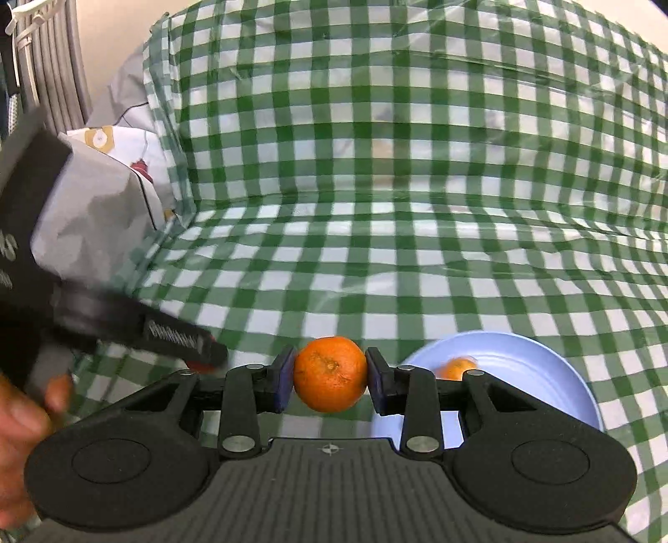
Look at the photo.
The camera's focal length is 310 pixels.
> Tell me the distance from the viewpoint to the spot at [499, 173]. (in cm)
44.6cm
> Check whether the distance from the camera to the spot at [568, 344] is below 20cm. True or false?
false
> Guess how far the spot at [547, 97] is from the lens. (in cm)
35.9cm
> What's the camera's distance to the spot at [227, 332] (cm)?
31.8cm
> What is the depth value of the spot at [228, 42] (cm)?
39.5cm
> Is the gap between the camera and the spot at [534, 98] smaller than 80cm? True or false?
true
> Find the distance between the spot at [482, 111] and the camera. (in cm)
40.2cm
